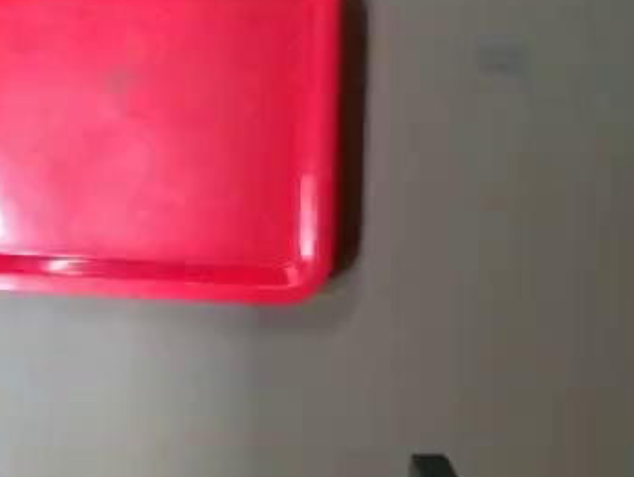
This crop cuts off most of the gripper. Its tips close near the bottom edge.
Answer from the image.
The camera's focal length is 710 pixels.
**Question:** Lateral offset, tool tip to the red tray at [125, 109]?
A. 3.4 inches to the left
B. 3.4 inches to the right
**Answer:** A. 3.4 inches to the left

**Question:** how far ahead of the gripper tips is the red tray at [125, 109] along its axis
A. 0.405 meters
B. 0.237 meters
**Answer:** A. 0.405 meters

